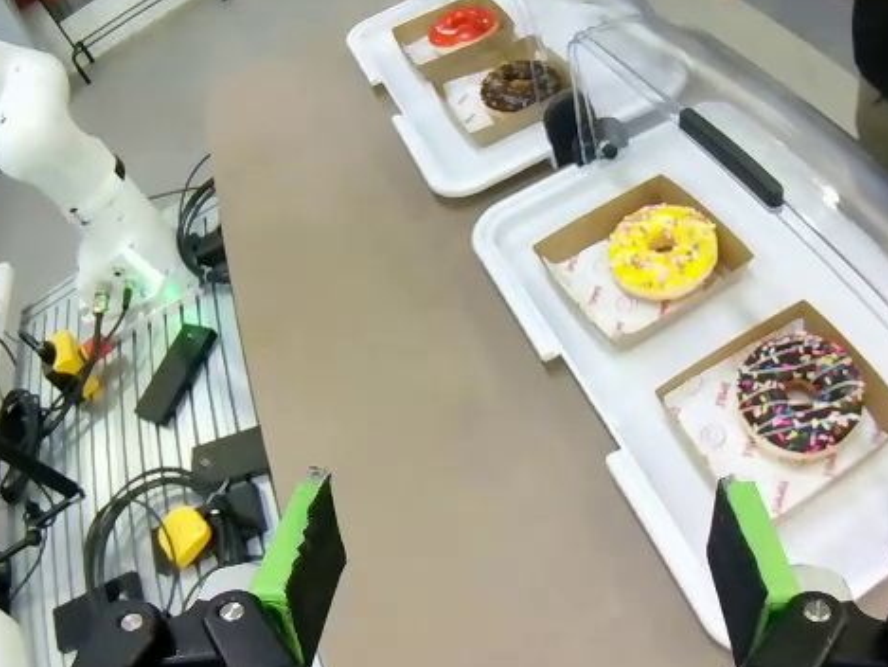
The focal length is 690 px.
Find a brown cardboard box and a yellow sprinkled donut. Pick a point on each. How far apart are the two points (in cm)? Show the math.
Brown cardboard box: pixel (625, 321), depth ≈ 55.8 cm
Yellow sprinkled donut: pixel (663, 247), depth ≈ 58.3 cm
Gap in the image plane ≈ 7.4 cm
Depth gap = 58.3 - 55.8 = 2.5 cm
Straight-line distance = √(gap in the image plane² + depth gap²) = √(7.4² + 2.5²) = 7.8 cm
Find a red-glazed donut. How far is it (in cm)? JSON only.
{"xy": [464, 23], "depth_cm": 86.7}
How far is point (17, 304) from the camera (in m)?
1.067
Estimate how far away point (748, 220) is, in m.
0.584
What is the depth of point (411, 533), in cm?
50.2
